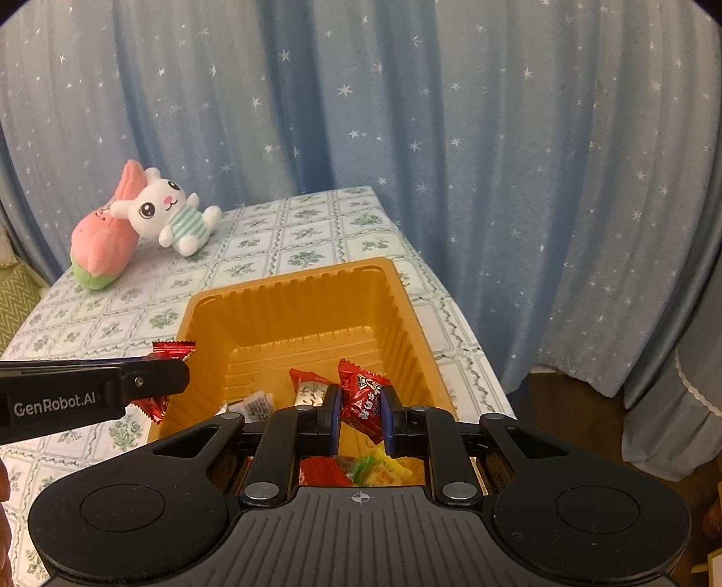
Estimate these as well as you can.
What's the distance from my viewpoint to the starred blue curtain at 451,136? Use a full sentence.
The distance from the camera to the starred blue curtain at 451,136 is 64.6 centimetres.
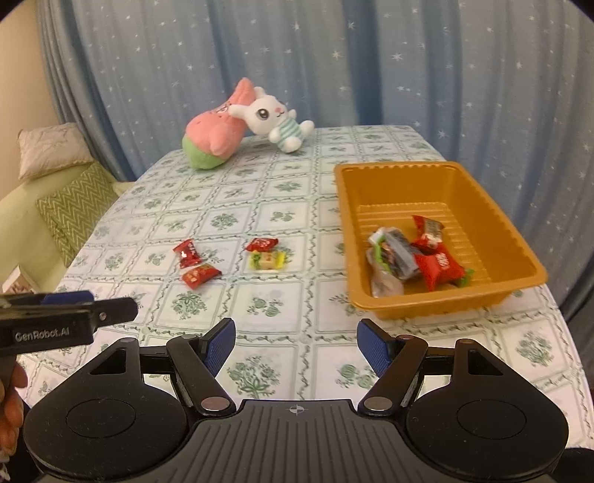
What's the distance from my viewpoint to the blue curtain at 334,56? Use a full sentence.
The distance from the camera to the blue curtain at 334,56 is 61.9 centimetres.
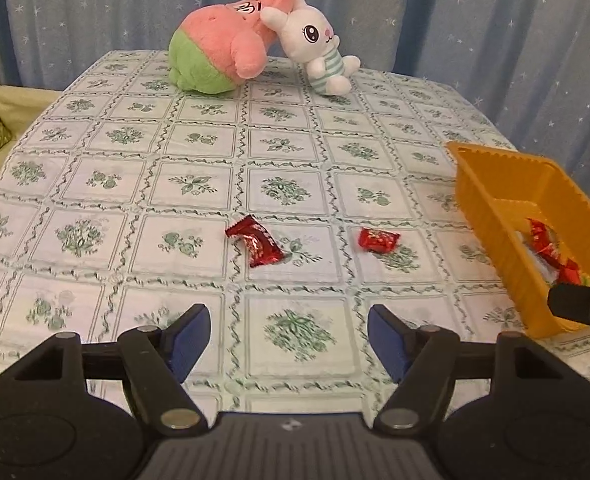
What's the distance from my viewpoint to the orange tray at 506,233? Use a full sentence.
The distance from the camera to the orange tray at 506,233 is 31.3 centimetres.
